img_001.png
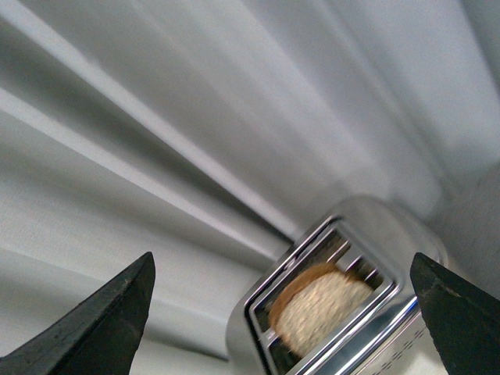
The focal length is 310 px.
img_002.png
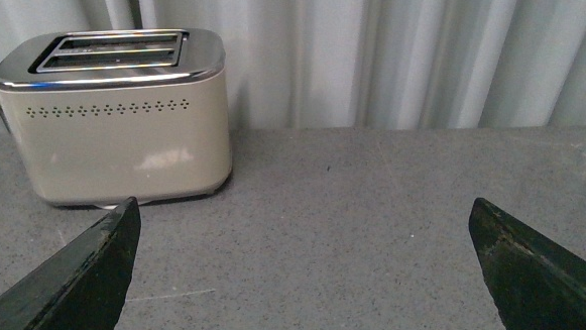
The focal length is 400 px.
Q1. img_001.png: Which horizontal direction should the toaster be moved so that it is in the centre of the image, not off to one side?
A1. left

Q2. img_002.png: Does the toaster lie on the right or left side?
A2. left

